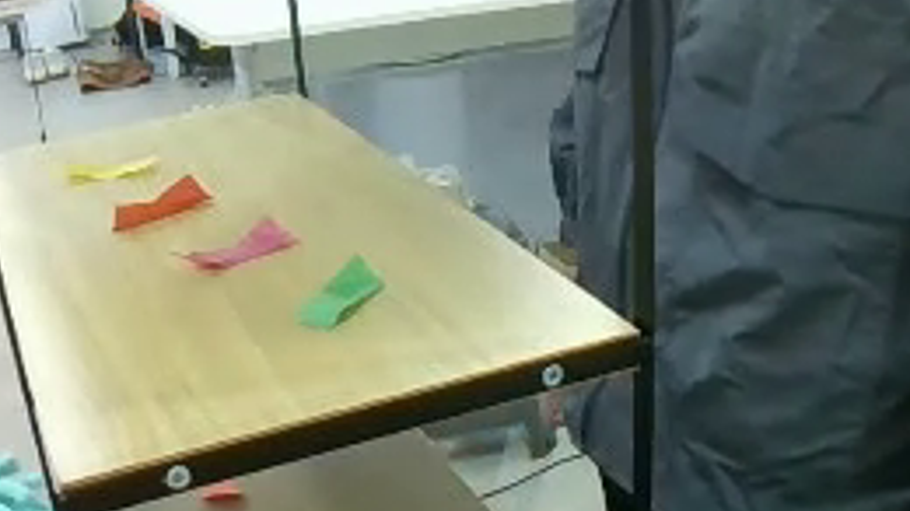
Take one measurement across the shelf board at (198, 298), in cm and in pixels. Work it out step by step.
Physical size ~ 19.8 cm
Edges: (20, 340), (491, 230)
Size in pixels = sqrt((491 - 20)**2 + (340 - 230)**2) = 484 px
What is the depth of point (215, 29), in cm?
187.0
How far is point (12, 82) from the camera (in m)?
5.32
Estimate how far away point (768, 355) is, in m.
0.56
